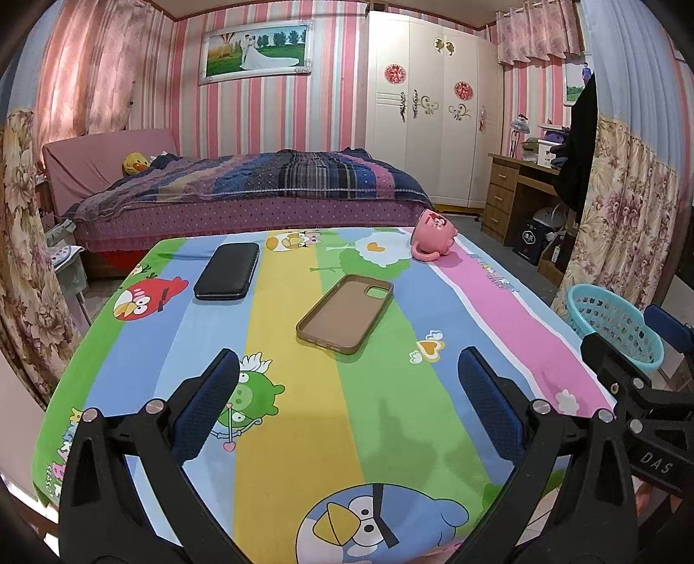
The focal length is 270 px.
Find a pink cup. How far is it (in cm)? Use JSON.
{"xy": [433, 234], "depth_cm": 46.1}
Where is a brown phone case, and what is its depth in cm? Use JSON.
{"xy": [346, 318], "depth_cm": 31.7}
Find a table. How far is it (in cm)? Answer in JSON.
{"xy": [299, 434], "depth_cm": 18.8}
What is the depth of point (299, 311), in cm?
33.0
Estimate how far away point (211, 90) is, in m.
2.243
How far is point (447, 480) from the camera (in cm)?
14.8
